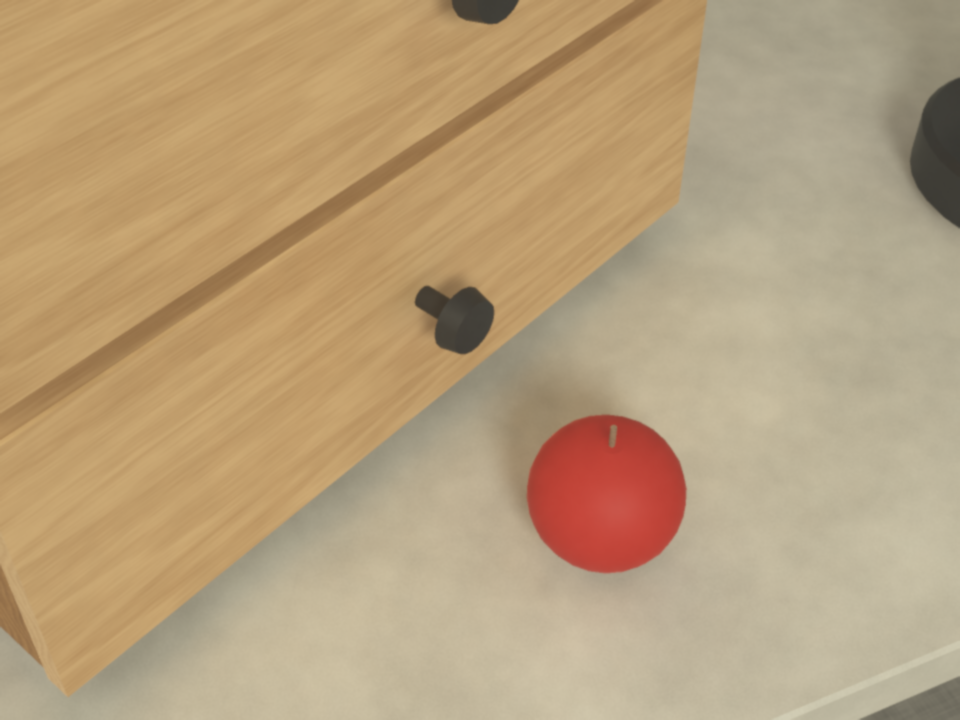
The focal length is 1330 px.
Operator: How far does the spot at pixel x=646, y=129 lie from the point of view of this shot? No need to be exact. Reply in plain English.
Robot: Its depth is about 622 mm.
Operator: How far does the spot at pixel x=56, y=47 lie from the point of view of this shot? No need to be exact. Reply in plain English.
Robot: Its depth is about 330 mm.
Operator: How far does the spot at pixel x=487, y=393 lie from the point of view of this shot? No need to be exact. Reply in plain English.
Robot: Its depth is about 620 mm.
